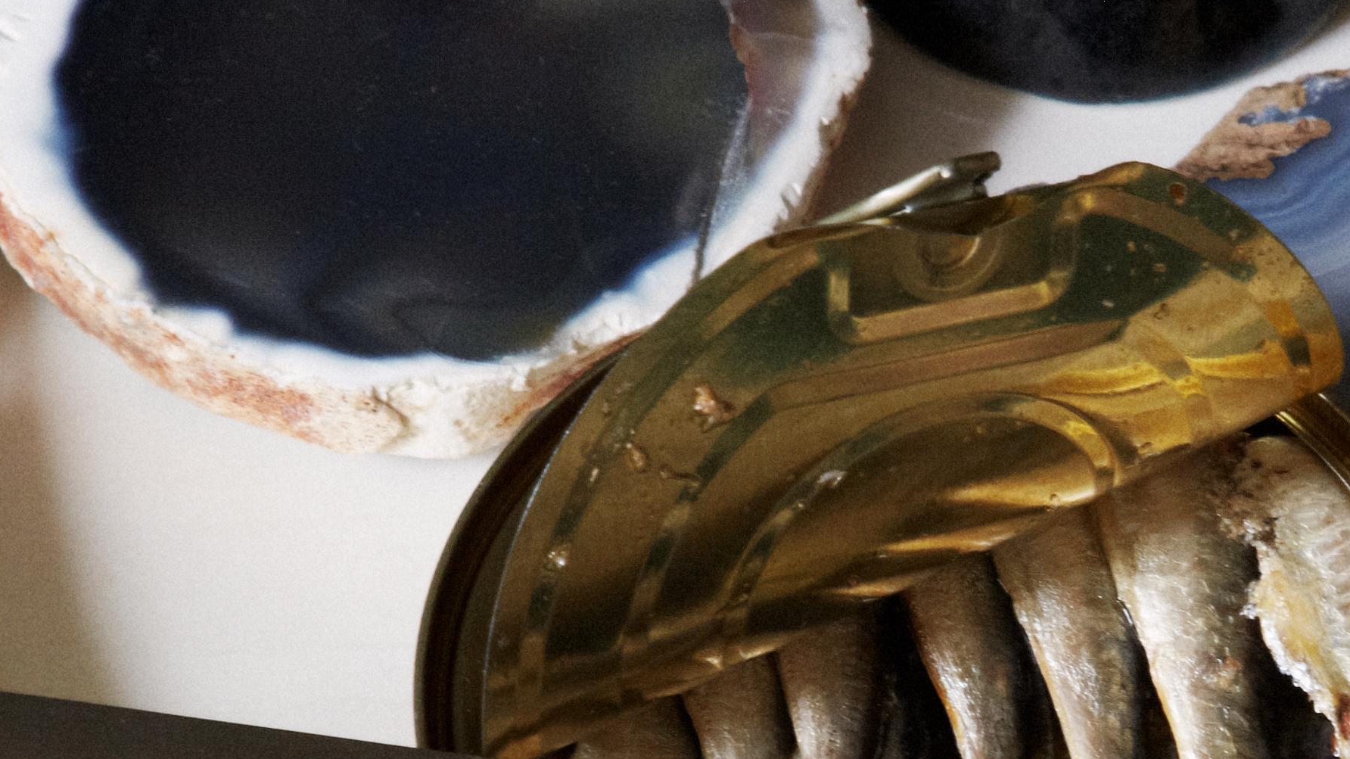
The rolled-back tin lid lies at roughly 39.6 cm from the camera.
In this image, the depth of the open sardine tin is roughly 39.4 cm.
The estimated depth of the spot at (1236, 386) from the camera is 40.0 cm.
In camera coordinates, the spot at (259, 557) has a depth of 44.2 cm.
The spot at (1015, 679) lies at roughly 40.1 cm from the camera.
